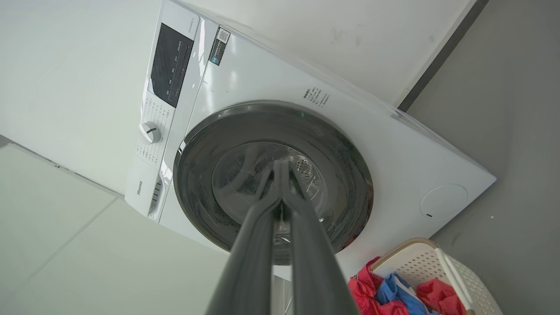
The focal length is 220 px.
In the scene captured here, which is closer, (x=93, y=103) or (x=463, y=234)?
(x=463, y=234)

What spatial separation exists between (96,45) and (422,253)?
1.51 meters

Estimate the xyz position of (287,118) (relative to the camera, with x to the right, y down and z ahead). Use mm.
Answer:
(18, -71, 416)

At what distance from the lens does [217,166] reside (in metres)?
0.54

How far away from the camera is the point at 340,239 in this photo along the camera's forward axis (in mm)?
552

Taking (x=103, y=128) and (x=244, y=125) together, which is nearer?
(x=244, y=125)

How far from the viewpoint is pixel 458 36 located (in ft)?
2.75

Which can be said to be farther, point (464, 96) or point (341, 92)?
point (464, 96)

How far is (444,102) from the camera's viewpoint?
2.600ft

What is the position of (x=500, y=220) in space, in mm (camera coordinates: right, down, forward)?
(505, 149, 464)

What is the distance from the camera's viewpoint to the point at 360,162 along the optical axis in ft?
1.46

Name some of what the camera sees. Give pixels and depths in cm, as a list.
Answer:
- door [346, 174]: 46.9 cm

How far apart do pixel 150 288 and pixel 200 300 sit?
25.9cm

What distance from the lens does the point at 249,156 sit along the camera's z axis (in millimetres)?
537

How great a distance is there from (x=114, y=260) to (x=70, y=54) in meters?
1.05

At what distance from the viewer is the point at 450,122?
2.381 ft

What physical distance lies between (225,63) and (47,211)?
4.485ft

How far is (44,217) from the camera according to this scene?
104.9 cm
